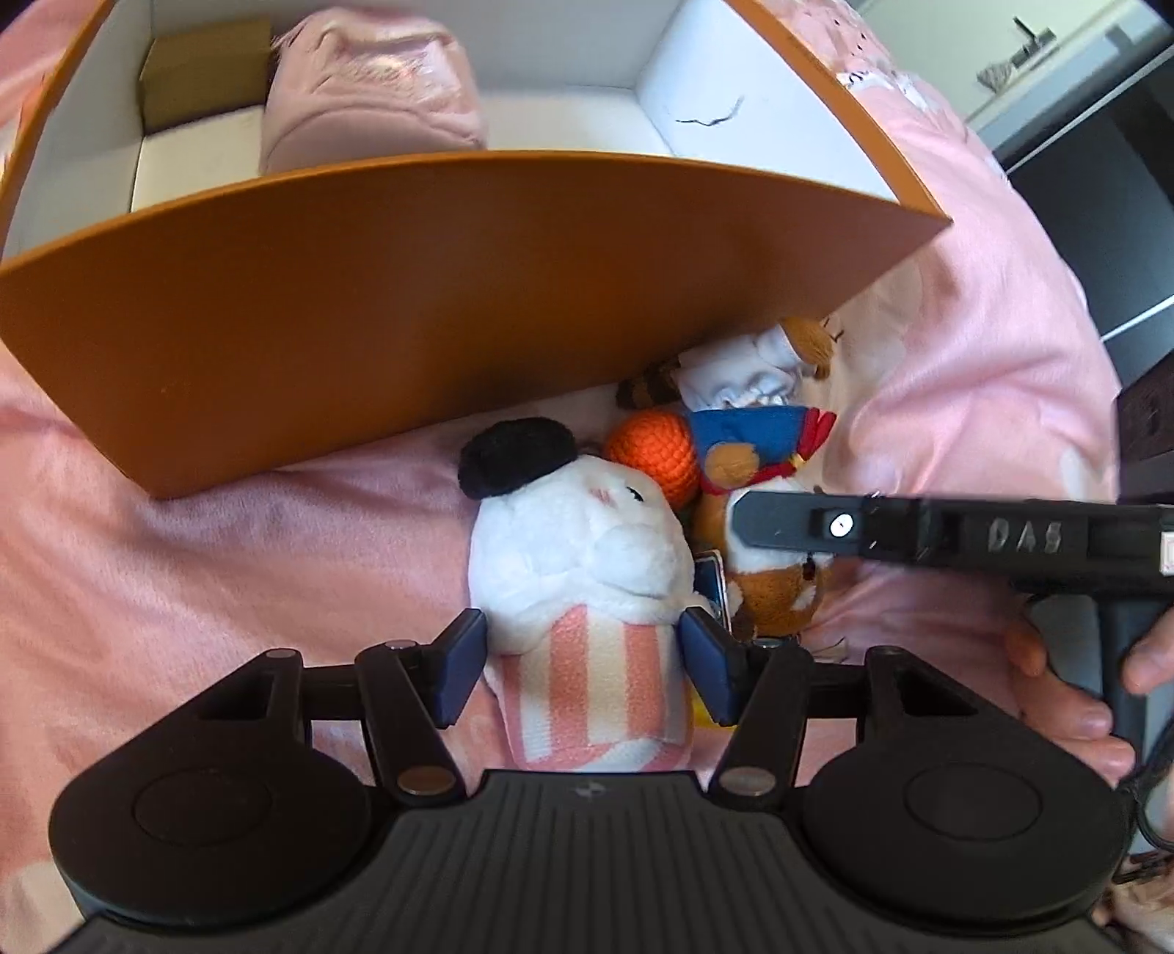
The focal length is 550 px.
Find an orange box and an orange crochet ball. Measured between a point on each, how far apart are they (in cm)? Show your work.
Orange box: pixel (439, 293), depth ≈ 11.5 cm
Orange crochet ball: pixel (652, 456), depth ≈ 19.3 cm
Gap across the image ≈ 6.5 cm
Depth gap = 19.3 − 11.5 = 7.8 cm
Distance = √(gap across the image² + depth gap²) = √(6.5² + 7.8²) = 10.2 cm
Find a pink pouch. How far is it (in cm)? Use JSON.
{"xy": [366, 88], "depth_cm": 14.7}
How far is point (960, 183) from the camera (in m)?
0.257
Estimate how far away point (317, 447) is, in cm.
15.6
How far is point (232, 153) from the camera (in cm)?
15.1
